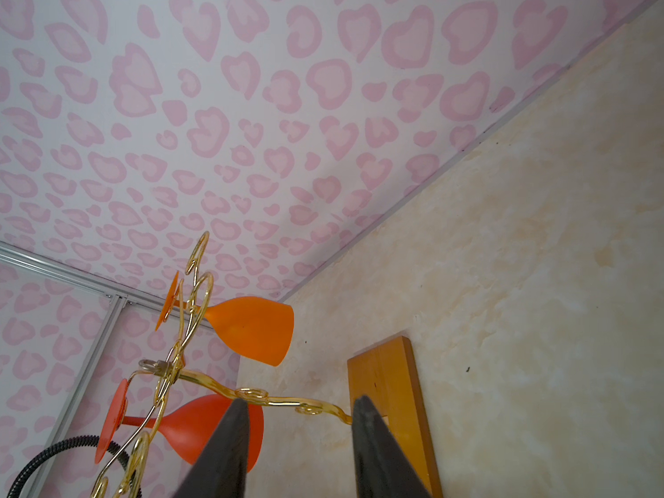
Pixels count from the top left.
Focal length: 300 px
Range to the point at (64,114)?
Roughly 47.4cm.
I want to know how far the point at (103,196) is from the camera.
60.3cm, roughly.
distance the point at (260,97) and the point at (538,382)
Approximately 50.7cm.
